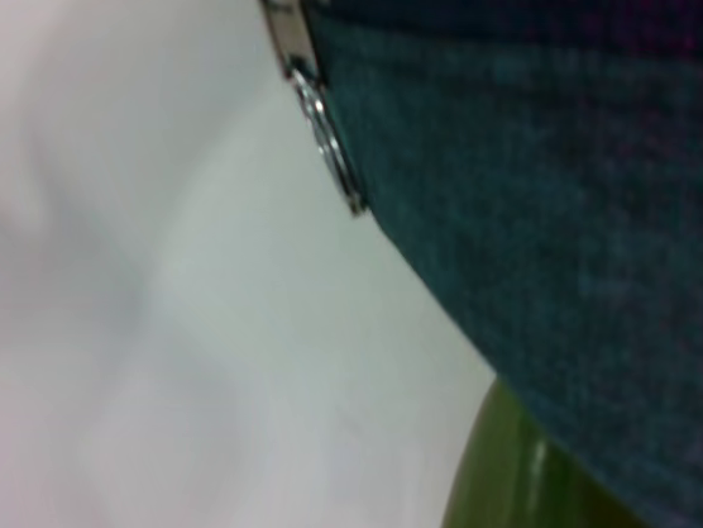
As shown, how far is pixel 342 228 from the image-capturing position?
0.228 m

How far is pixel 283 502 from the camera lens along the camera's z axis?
22.9cm

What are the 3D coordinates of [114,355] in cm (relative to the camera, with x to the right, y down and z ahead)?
(-7.6, 2.9, 24.7)

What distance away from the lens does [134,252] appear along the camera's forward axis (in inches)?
9.72

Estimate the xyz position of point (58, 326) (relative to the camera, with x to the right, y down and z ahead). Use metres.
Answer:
(-0.096, 0.020, 0.253)

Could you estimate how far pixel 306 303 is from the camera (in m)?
0.230

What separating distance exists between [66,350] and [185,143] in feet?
0.257

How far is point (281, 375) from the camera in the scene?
0.231 meters

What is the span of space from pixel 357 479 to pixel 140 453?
7.1cm

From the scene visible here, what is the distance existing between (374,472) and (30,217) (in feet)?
0.466

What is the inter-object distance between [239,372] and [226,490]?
0.036 metres

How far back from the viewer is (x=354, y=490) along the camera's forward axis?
22.4 cm

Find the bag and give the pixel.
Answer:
(563, 219)

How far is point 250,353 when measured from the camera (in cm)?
23.4

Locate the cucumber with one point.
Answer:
(525, 504)

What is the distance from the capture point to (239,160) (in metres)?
0.239
